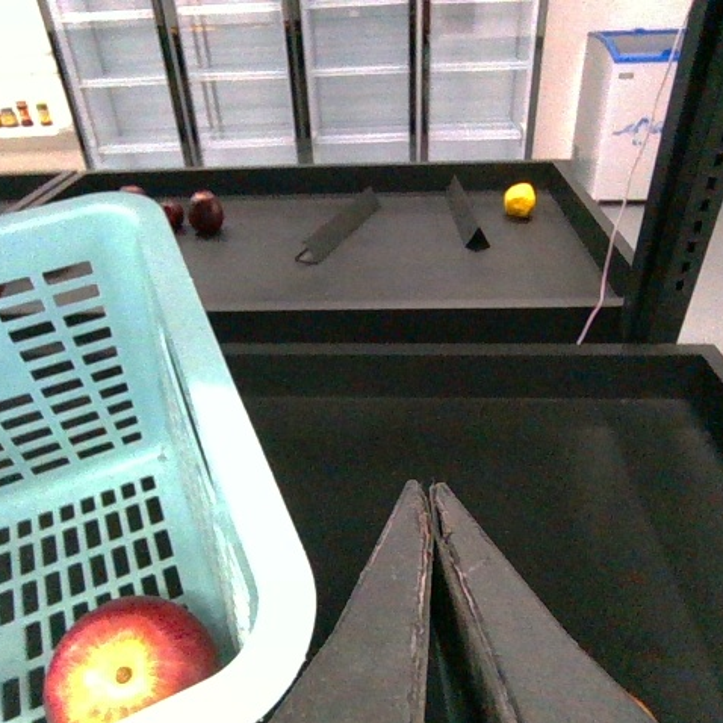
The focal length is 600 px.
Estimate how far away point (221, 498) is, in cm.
21.1
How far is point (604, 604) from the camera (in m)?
0.533
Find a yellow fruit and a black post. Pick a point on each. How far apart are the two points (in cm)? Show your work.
Yellow fruit: pixel (519, 198), depth ≈ 129.9 cm
Black post: pixel (687, 168), depth ≈ 66.7 cm
Difference in the image plane ≈ 15.0 cm
Depth difference = 129.9 - 66.7 = 63.2 cm
Total distance = sqrt(difference in the image plane^2 + depth difference^2) = sqrt(15.0^2 + 63.2^2) = 65.0 cm
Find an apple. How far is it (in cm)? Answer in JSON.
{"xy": [123, 660], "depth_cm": 27.1}
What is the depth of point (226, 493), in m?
0.199
